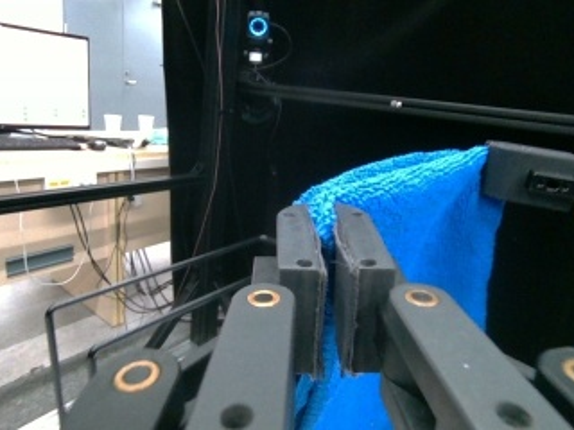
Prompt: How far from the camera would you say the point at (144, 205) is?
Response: 1.56 m

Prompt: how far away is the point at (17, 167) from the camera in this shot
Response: 1.15 m

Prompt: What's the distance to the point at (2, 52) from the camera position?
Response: 1.32 m

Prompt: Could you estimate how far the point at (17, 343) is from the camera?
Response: 1.44 m

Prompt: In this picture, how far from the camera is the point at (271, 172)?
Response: 1.41 m

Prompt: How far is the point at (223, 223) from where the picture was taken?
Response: 1.42 m

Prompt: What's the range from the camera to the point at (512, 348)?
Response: 1.01 m

